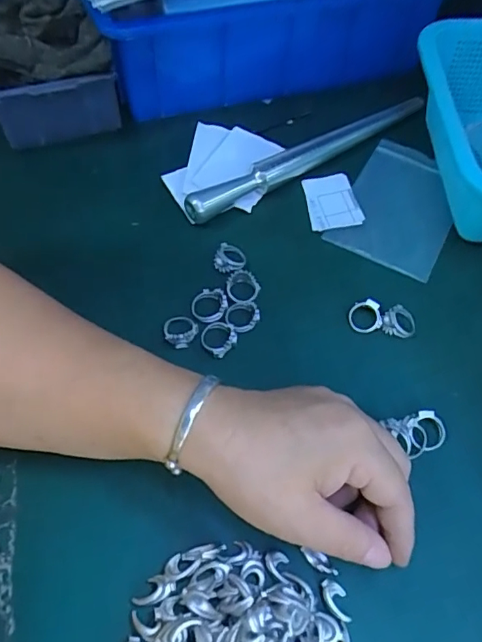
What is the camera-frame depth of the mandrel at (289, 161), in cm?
39.4
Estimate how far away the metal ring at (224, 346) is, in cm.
31.8
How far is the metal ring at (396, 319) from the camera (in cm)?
32.8
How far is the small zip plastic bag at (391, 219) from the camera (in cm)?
38.9
